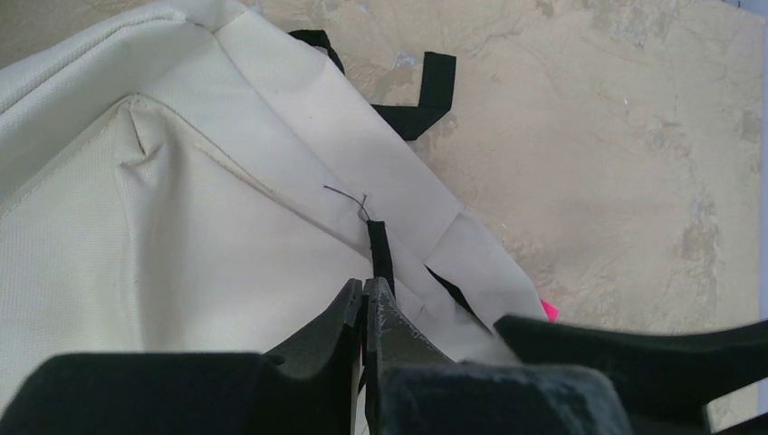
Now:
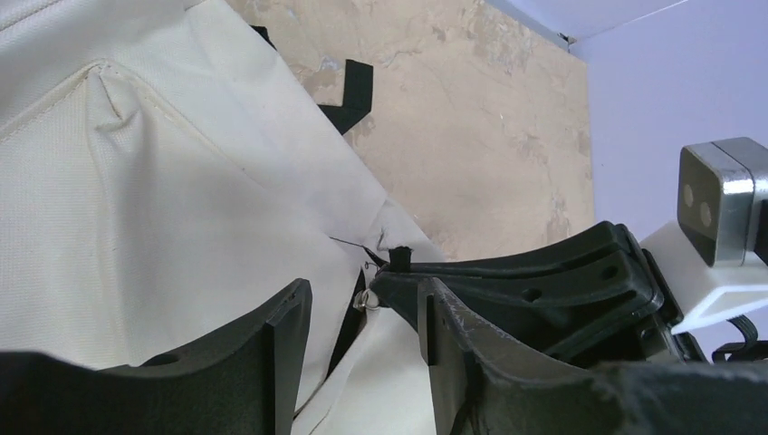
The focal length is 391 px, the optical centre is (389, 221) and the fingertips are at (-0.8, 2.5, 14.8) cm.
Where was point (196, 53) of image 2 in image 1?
[230, 72]
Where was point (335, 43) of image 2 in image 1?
[413, 35]
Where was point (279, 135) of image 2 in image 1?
[326, 147]
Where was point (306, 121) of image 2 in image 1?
[361, 133]
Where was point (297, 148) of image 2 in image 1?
[348, 160]
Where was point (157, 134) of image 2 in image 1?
[185, 162]
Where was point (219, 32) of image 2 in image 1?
[255, 47]
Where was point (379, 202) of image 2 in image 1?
[450, 214]
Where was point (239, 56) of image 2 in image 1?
[280, 68]
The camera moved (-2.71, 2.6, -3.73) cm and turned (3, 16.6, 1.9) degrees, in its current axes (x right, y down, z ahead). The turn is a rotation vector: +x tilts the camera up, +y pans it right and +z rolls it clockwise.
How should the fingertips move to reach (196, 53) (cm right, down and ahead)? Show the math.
In image 1: (230, 72)
Lens distortion: small
Corrected for the turn = (230, 72) rotated by (-3, -16.6, -1.9) degrees = (75, 78)
Shift in x = 75 - 196 = -121 px
Pixels from centre = 75 - 389 = -314 px
Depth = (focal length · move right - pixels from centre · move ahead) / shift = (391 · (-2.71) - (-314) · (-3.73)) / (-121) = (-1059.61 - 1171.22) / (-121) = -2230.83 / (-121) = 18.4 cm
Right of the camera ≈ -9.2 cm
Down from the camera ≈ -8.0 cm
Offset = (right, down, depth) - fingertips = (-9.2, -8.0, 18.4) - (-0.8, 2.5, 14.8) = (-8.4, -10.5, 3.6) cm
Would the fingertips close on that exact spot? no
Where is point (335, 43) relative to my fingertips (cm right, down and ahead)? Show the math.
In image 1: (413, 35)
Lens distortion: small
Corrected for the turn = (413, 35) rotated by (-3, -16.6, -1.9) degrees = (293, 56)
Shift in x = 293 - 335 = -42 px
Pixels from centre = 293 - 389 = -96 px
Depth = (focal length · move right - pixels from centre · move ahead) / shift = (391 · (-2.71) - (-96) · (-3.73)) / (-42) = (-1059.61 - 358.08) / (-42) = -1417.69 / (-42) = 33.8 cm
Right of the camera = (x - centre x) · depth / focal length = (335 - 389) · 33.8 / 391 = -4.7 cm
Down from the camera = (y - centre y) · depth / focal length = (43 - 221) · 33.8 / 391 = -15.4 cm
Offset = (right, down, depth) - fingertips = (-4.7, -15.4, 33.8) - (-0.8, 2.5, 14.8) = (-3.9, -17.9, 19.0) cm
Would the fingertips close on that exact spot? no
